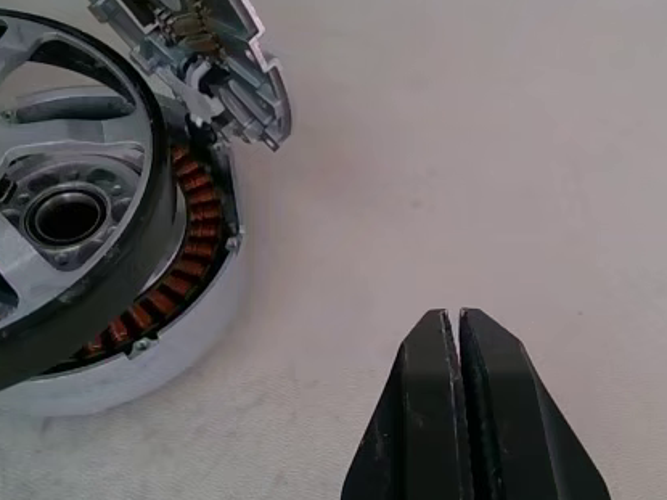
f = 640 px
the motor housing @ (190, 277) to pixel (500, 486) dist - 4.4 in
the motor housing @ (190, 277) distance from viewpoint - 6.3 in
further back: pixel (24, 222) or pixel (500, 486) - Pixel (24, 222)
lens-to-pixel (229, 21) distance - 5.1 in
pixel (148, 52) depth - 6.6 in
